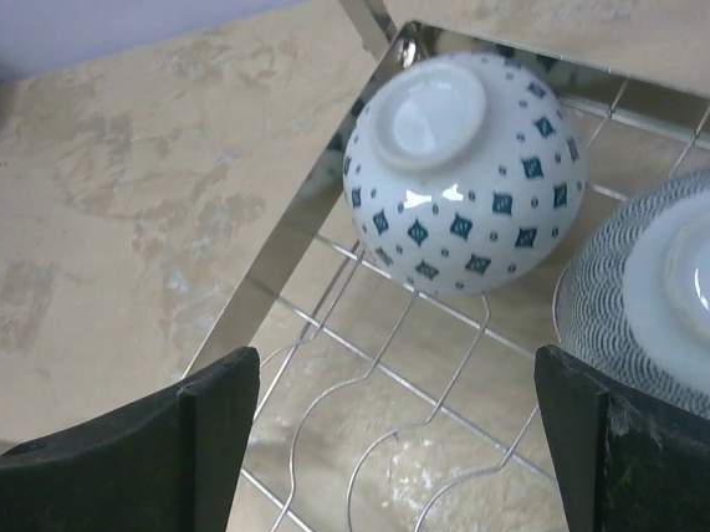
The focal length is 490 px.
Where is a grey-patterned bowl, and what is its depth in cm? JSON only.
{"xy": [703, 298], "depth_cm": 15.1}
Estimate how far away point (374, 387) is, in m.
0.29
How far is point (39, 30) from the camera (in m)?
0.46
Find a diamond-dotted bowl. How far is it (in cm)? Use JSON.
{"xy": [460, 174], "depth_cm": 18.9}
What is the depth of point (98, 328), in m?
0.38
